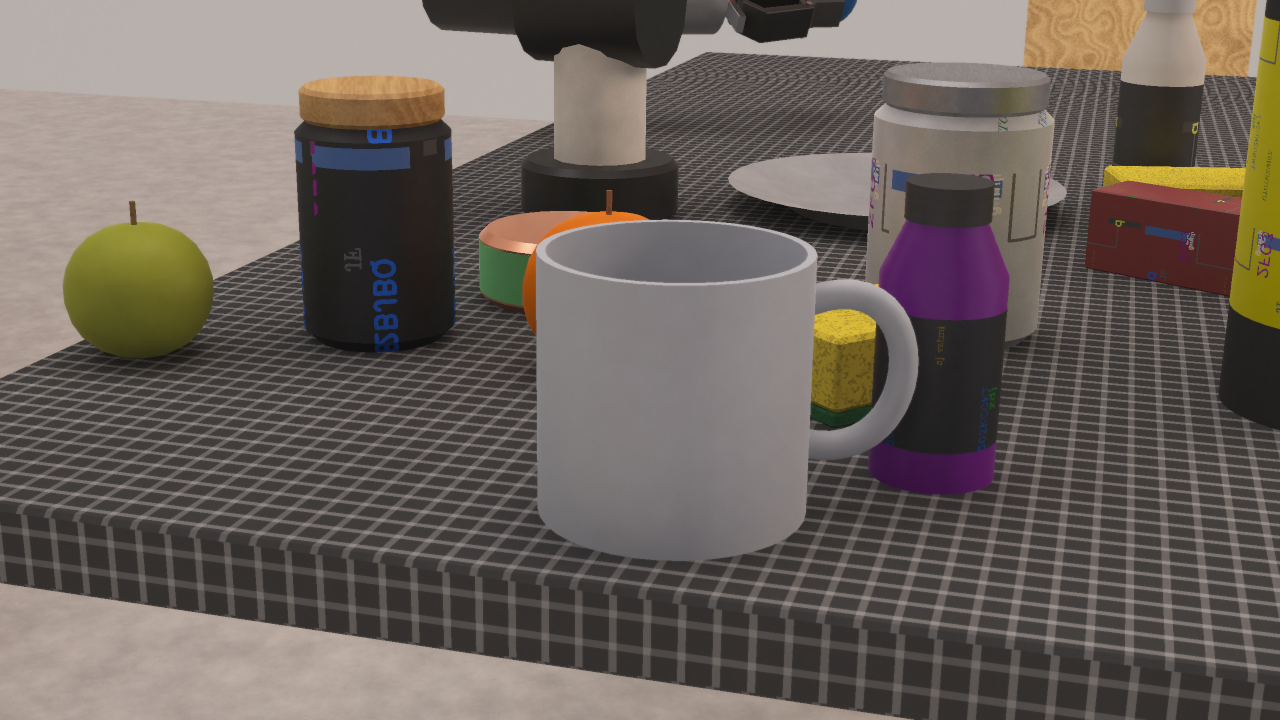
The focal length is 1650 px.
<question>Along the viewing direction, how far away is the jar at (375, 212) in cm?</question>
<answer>70.4cm</answer>
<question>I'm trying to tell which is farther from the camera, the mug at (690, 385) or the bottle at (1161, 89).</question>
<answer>the bottle</answer>
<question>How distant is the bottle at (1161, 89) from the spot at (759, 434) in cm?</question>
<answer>57.7cm</answer>
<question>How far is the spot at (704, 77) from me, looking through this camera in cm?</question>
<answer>161.5cm</answer>
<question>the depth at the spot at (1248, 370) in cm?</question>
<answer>65.3cm</answer>
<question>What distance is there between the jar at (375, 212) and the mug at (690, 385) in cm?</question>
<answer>24.9cm</answer>
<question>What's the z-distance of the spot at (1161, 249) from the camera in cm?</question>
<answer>85.8cm</answer>
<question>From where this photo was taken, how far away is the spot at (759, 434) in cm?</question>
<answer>51.5cm</answer>
